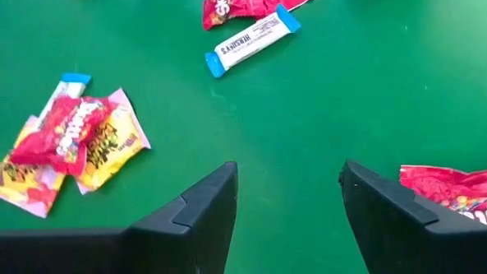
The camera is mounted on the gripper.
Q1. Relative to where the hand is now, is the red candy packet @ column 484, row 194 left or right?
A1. right

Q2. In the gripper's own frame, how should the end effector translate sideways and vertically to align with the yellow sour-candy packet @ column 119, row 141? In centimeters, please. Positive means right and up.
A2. (-14.5, -4.1)

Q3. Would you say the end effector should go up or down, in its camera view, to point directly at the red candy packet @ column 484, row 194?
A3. down

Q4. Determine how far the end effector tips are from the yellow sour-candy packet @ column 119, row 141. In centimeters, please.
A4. 19.6

